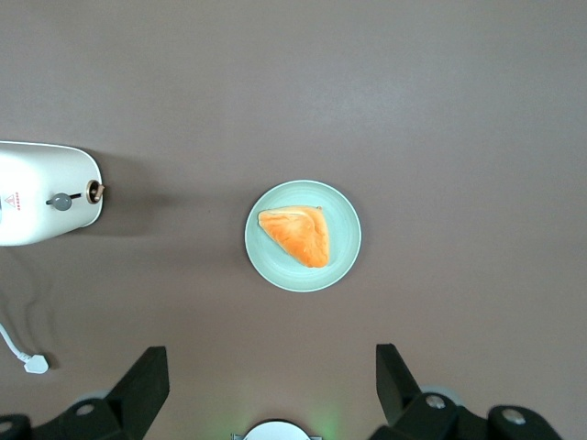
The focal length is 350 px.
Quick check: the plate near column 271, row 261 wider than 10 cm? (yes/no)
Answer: yes
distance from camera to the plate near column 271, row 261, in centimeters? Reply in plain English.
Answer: The plate near column 271, row 261 lies at roughly 62.8 cm from the camera.
